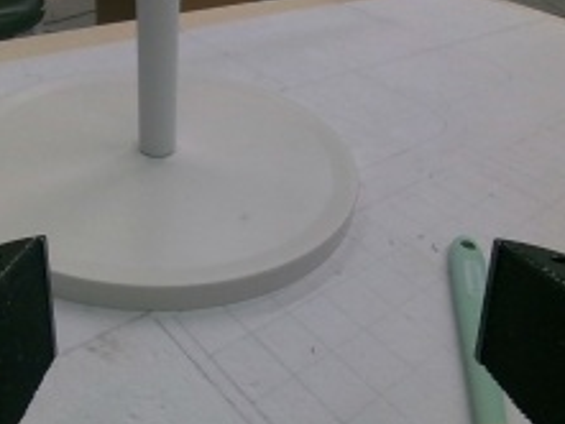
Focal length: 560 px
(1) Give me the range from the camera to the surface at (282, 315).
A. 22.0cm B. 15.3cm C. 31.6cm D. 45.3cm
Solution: A
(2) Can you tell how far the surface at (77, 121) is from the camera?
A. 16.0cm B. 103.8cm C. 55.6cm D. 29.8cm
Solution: D
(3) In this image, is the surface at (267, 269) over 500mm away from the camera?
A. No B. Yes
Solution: A
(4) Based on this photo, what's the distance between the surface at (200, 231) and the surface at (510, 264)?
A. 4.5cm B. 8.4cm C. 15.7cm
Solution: C
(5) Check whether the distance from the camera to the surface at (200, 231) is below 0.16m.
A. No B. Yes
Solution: A
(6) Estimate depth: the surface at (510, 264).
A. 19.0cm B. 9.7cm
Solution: B
